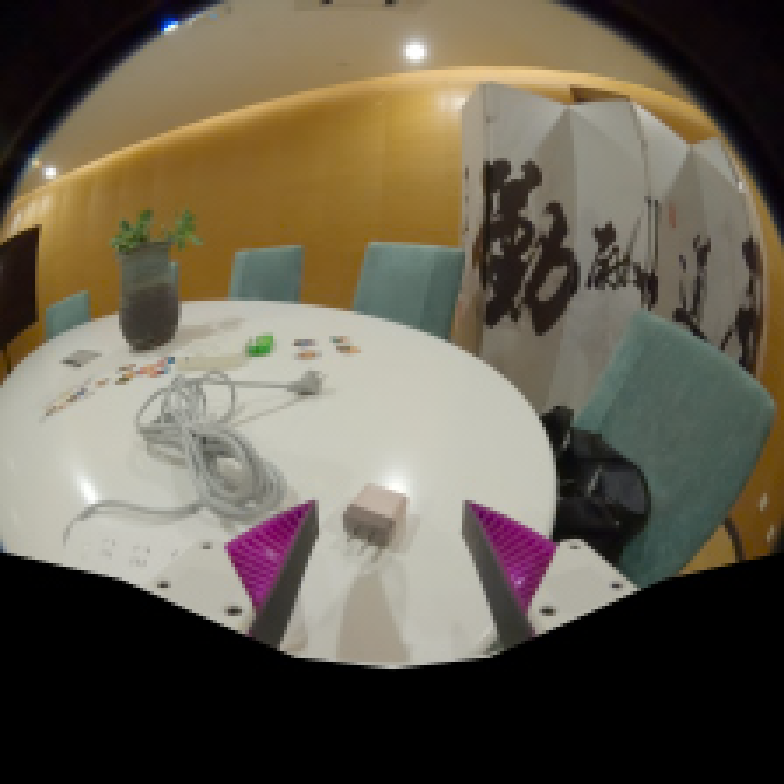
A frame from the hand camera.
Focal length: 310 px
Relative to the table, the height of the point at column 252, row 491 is 0.038 m.
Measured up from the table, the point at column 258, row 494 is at 0.032 m.
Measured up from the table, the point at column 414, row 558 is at 0.000 m.
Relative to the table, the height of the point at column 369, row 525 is 0.018 m.
